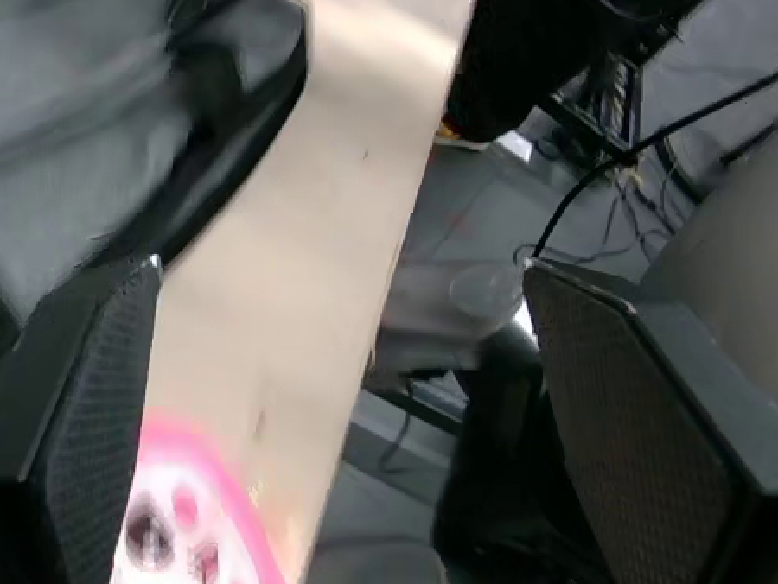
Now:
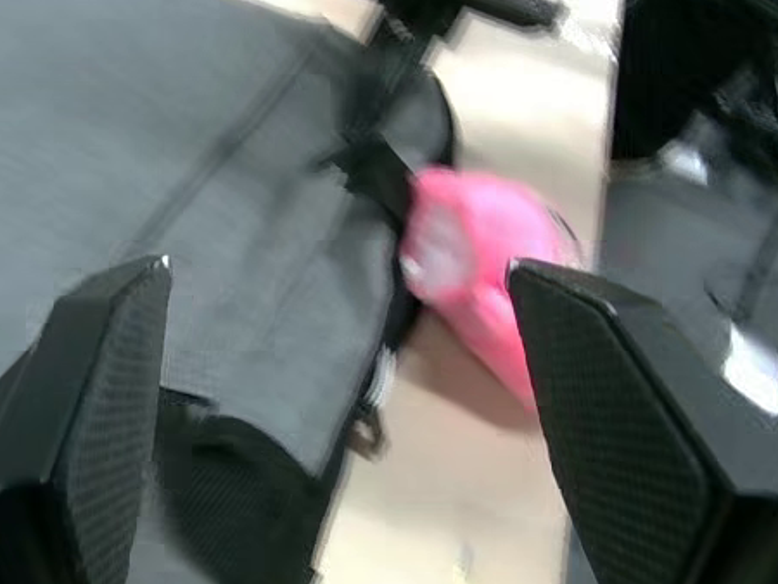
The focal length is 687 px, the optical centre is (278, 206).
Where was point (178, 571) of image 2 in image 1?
out of view
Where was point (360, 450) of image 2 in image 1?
hidden
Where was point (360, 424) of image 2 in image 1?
hidden
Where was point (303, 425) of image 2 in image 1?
hidden
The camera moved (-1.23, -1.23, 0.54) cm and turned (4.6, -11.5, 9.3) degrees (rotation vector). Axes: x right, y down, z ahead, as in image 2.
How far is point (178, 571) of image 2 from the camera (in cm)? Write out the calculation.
Match in image 1: out of view, so can't triangulate
Depth ≈ 18.2 cm
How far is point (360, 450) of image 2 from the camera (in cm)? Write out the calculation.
Match in image 1: hidden, so can't triangulate
Depth ≈ 21.7 cm
